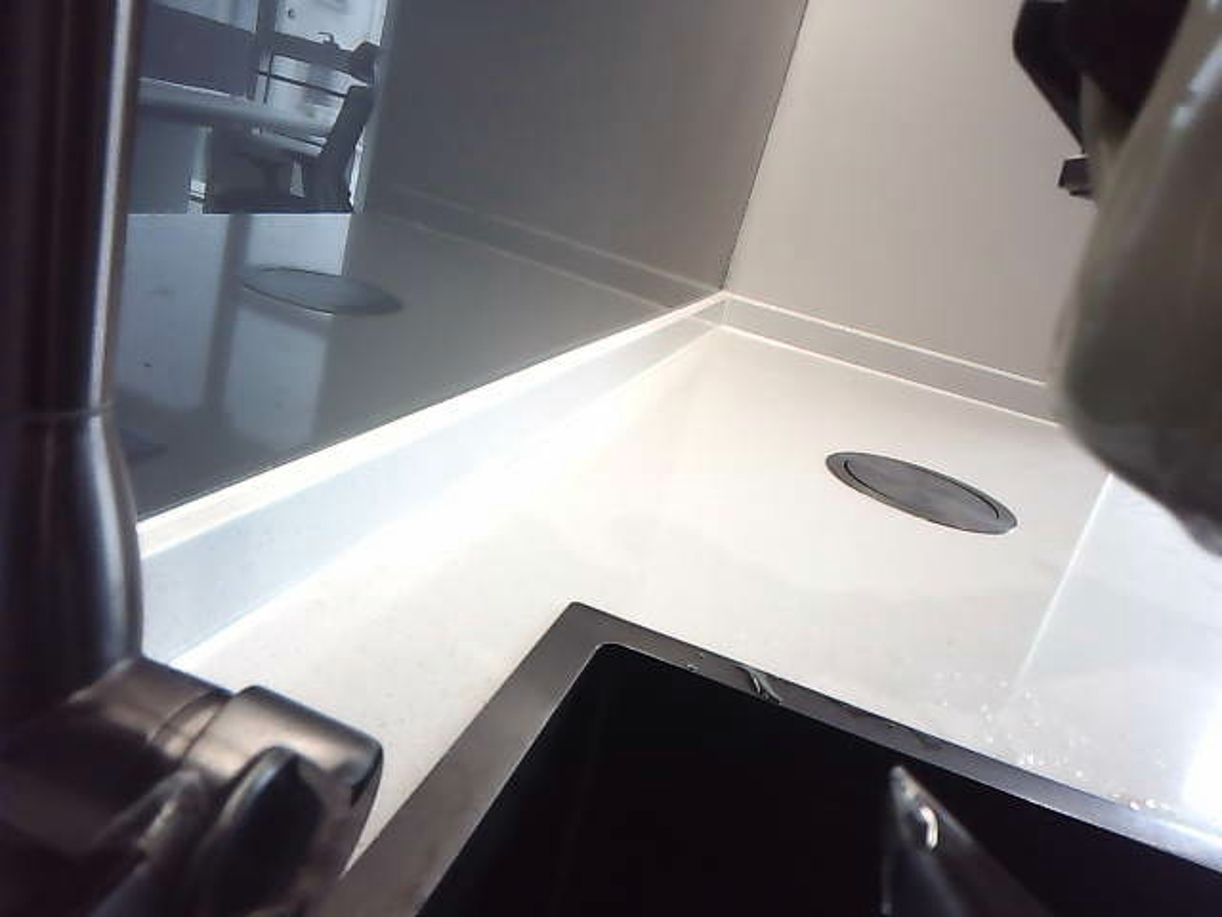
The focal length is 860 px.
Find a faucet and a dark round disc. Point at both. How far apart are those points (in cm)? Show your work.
Faucet: at (184, 839), depth ≈ 8.5 cm
Dark round disc: at (927, 495), depth ≈ 76.0 cm
Gap across the image ≈ 30.6 cm
Depth gap = 76.0 - 8.5 = 67.5 cm
Total distance = √(gap across the image² + depth gap²) = √(30.6² + 67.5²) = 74.1 cm
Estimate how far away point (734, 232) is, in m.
1.235
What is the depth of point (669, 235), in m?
0.914
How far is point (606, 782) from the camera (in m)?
0.405
